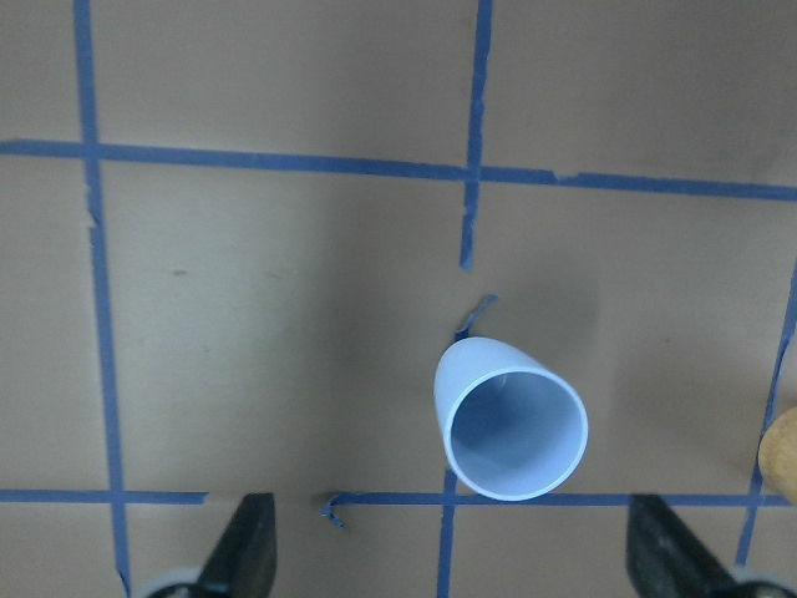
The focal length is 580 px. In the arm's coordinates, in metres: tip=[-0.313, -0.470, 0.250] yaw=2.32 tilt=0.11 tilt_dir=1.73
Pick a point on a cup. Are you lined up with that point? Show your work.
Cup: pixel (513, 422)
Where the gripper would land: (391, 325)
Error right in the image ≈ 0.077 m
Error up in the image ≈ -0.062 m
Image right, in the arm's axes = (cos(yaw), sin(yaw)) = (cos(2.32), sin(2.32)) = (-0.681, 0.732)
Image up, in the arm's axes = (-sin(yaw), cos(yaw)) = (-0.732, -0.681)
Move = error right × image right + error up × image up = 0.077 × (-0.681, 0.732) + (-0.062) × (-0.732, -0.681) = (-0.007, 0.099) m
Target = tip + move = (-0.313, -0.470) + (-0.007, 0.099) = (-0.320, -0.371) m
Distance to move = √((-0.007)² + 0.099²) = 0.099 m
Lined up (within 0.02 m)? 0.099 ≥ 0.02, so no
